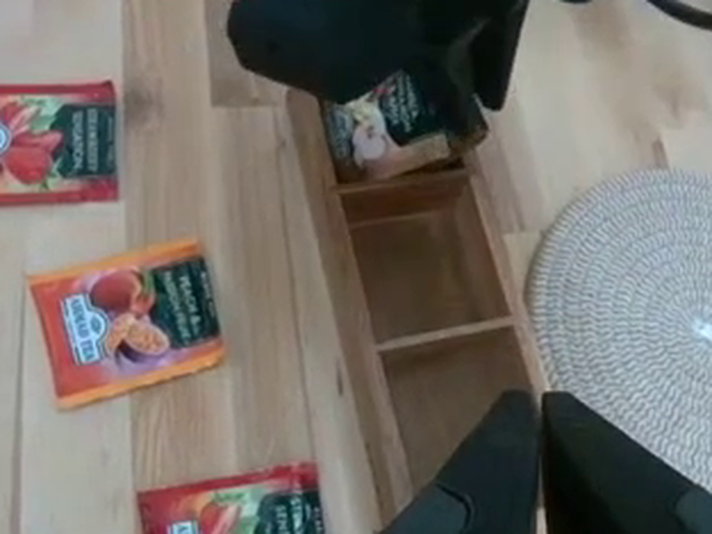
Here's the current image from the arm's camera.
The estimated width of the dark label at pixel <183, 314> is 27 mm.
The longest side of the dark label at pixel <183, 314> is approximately 39 mm.
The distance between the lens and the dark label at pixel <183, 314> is 344 mm.
